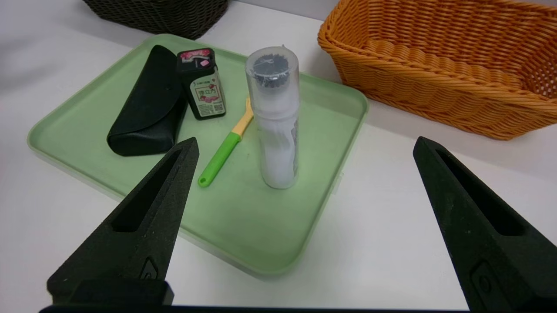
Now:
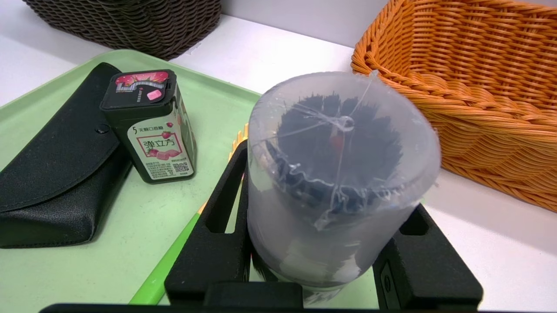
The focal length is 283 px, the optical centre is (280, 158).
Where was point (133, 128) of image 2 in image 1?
[193, 82]
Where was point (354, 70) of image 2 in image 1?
[318, 42]
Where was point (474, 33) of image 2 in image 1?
[410, 10]
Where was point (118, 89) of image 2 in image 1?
[183, 61]
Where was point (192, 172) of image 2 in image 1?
[224, 111]
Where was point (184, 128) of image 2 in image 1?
[220, 83]
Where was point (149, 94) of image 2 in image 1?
[201, 63]
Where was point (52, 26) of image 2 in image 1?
[102, 18]
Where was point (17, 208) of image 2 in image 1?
[133, 130]
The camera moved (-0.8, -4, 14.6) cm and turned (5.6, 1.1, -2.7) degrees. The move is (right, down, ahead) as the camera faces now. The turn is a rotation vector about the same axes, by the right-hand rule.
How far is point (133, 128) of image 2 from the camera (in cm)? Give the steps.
Match in image 1: (193, 82)
Lens distortion: small
Without the rotation = (193, 82) rotated by (-5.6, -1.1, 2.7) degrees = (192, 107)
Parallax in x = 192 - 133 = 59 px
Pixels from centre = 192 - 280 = -88 px
Depth = (focal length · move right - pixels from centre · move ahead) / parallax = (283 · (-0.8) - (-88) · 14.6) / 59 = (-226.4 - (-1284.8)) / 59 = 1058.4 / 59 = 17.9 cm
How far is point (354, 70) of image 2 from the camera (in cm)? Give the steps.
Match in image 1: (318, 42)
Lens distortion: small
Without the rotation = (318, 42) rotated by (-5.6, -1.1, 2.7) degrees = (316, 75)
Parallax in x = 316 - 354 = -38 px
Pixels from centre = 316 - 280 = 36 px
Depth = (focal length · move right - pixels from centre · move ahead) / parallax = (283 · (-0.8) - 36 · 14.6) / (-38) = (-226.4 - 525.6) / (-38) = -752 / (-38) = 19.8 cm
